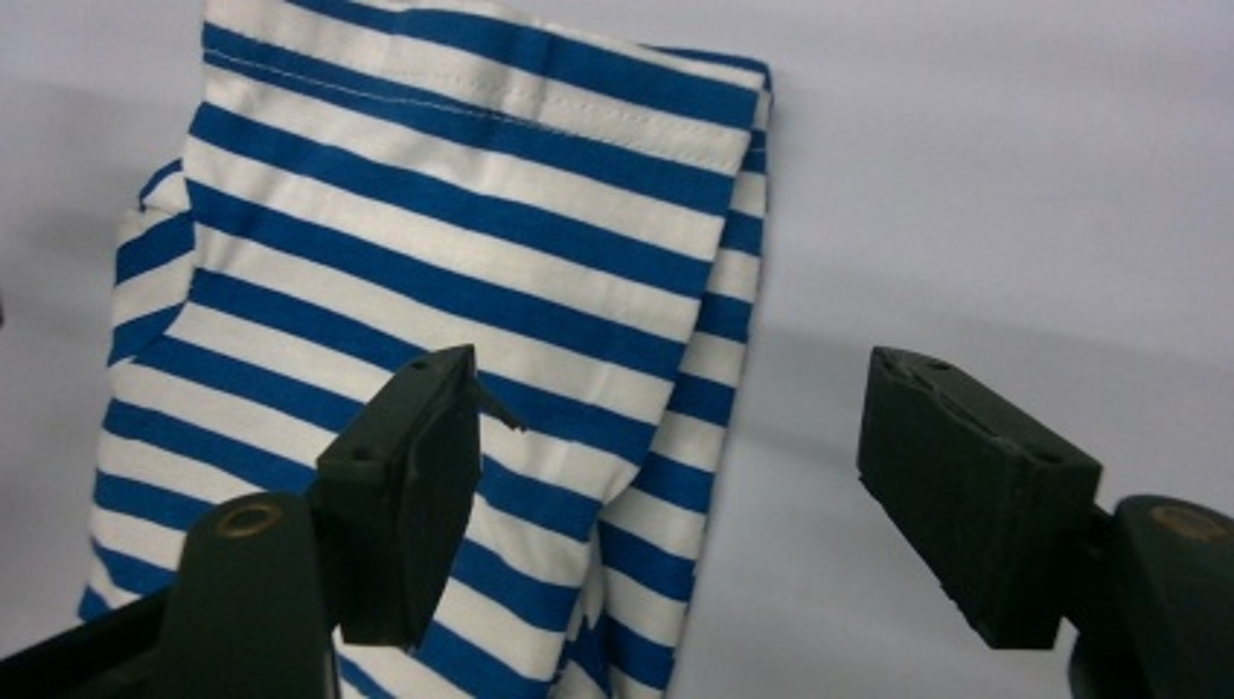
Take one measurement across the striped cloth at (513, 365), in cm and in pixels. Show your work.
True size ≈ 15.1 cm
Edges: (113, 291), (732, 406)
Size in the image = sqrt((732 - 113)^2 + (406 - 291)^2) = 630 px
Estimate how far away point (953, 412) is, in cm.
7.5
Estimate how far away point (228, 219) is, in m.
0.149
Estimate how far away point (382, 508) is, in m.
0.061
